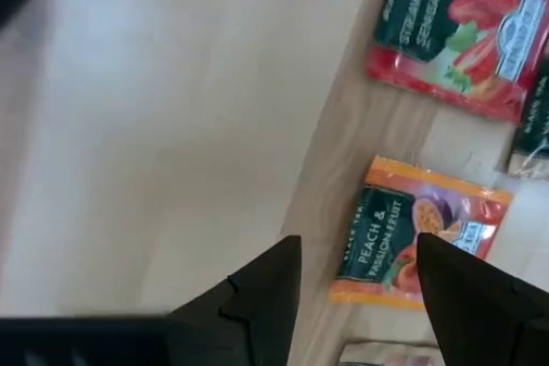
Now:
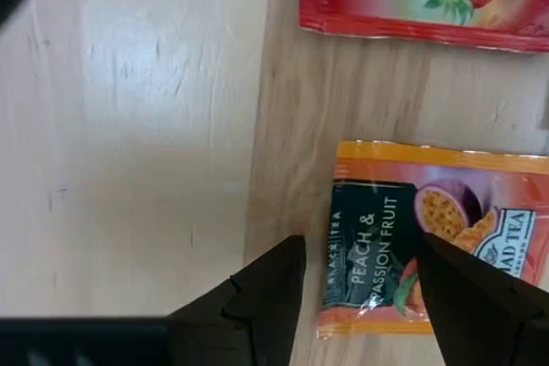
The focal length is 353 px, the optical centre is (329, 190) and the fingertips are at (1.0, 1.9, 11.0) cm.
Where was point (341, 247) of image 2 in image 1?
[357, 233]
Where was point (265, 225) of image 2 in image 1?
[303, 206]
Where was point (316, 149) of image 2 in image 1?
[351, 156]
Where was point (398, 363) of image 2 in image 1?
[371, 327]
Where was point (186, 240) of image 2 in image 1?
[248, 206]
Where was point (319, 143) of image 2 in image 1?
[355, 153]
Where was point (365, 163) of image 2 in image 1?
[387, 175]
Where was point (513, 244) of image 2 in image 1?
[468, 245]
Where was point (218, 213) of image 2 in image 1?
[276, 190]
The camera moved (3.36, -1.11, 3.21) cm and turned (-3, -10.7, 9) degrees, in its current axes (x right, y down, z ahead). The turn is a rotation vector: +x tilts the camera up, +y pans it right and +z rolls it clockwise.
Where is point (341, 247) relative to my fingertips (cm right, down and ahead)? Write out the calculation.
Same point in image 1: (357, 233)
Lens distortion: small
Corrected for the turn = (357, 233) rotated by (3, 10.7, -9) degrees = (430, 205)
Parallax in x = 430 - 341 = 89 px
Pixels from centre = 430 - 329 = 101 px
Depth = (focal length · move right - pixels from centre · move ahead) / parallax = (353 · 3.36 - 101 · 3.21) / 89 = (1186.08 - 324.21) / 89 = 861.87 / 89 = 9.7 cm
Right of the camera = (x - centre x) · depth / focal length = (341 - 329) · 9.7 / 353 = 0.3 cm
Down from the camera = (y - centre y) · depth / focal length = (247 - 190) · 9.7 / 353 = 1.6 cm
From the fingertips = (right, down, depth) - fingertips = (0.3, 1.6, 9.7) - (1.0, 1.9, 11.0) = (-0.7, -0.3, -1.3) cm
If I closed now, would that point be between the fingertips? yes
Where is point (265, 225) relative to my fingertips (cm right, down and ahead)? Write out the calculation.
Same point in image 1: (303, 206)
Lens distortion: small
Corrected for the turn = (303, 206) rotated by (3, 10.7, -9) degrees = (370, 186)
Parallax in x = 370 - 265 = 105 px
Pixels from centre = 370 - 329 = 41 px
Depth = (focal length · move right - pixels from centre · move ahead) / parallax = (353 · 3.36 - 41 · 3.21) / 105 = (1186.08 - 131.61) / 105 = 1054.47 / 105 = 10.0 cm
Right of the camera = (x - centre x) · depth / focal length = (265 - 329) · 10.0 / 353 = -1.8 cm
Down from the camera = (y - centre y) · depth / focal length = (225 - 190) · 10.0 / 353 = 1.0 cm
From the fingertips = (right, down, depth) - fingertips = (-1.8, 1.0, 10.0) - (1.0, 1.9, 11.0) = (-2.8, -0.9, -1.0) cm
If I closed now, would that point be between the fingertips? maybe
